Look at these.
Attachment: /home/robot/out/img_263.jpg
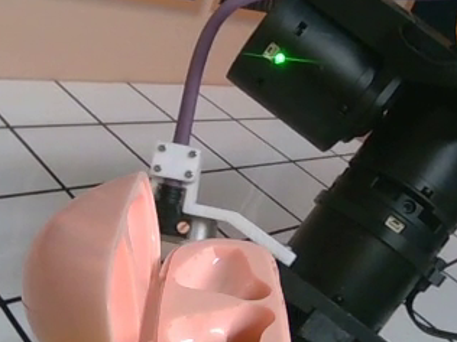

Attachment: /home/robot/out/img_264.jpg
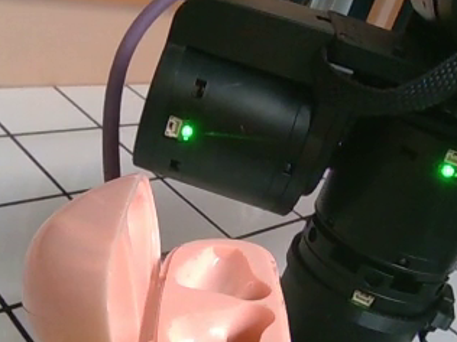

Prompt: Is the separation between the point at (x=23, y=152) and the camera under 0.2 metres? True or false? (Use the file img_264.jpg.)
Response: False

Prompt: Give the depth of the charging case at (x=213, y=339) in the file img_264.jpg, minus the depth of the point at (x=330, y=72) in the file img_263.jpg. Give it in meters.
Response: -0.156 metres

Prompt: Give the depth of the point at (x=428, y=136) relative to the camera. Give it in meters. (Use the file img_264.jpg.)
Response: Approx. 0.182 metres

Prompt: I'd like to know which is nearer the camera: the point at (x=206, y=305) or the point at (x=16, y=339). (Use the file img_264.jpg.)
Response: The point at (x=206, y=305)

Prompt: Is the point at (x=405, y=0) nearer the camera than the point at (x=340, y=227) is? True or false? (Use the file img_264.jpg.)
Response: False

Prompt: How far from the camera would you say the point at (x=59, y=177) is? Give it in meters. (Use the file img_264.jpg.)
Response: Approx. 0.476 metres

